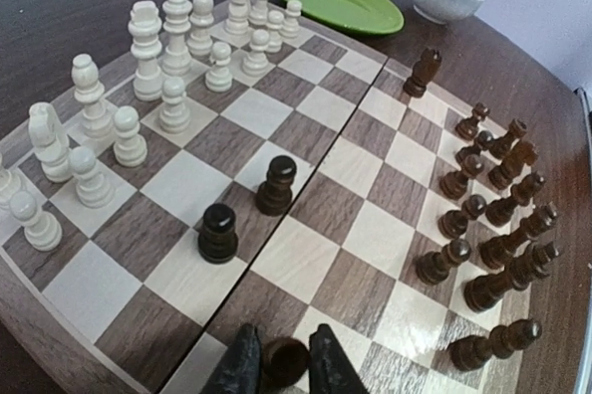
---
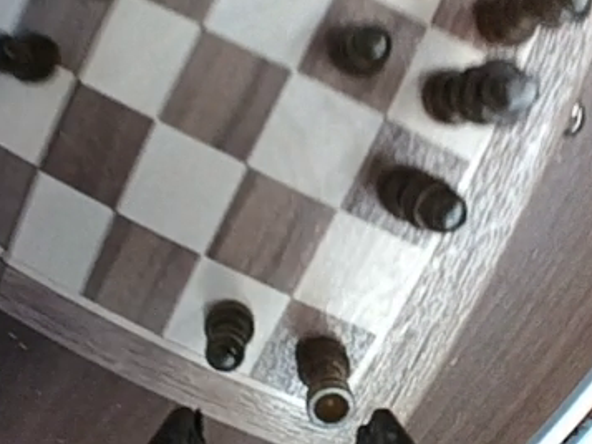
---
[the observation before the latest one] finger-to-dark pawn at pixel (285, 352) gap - 12 millimeters
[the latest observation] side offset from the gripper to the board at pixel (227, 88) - left 16 millimeters
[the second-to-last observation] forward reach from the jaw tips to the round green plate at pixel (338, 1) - 337 millimeters
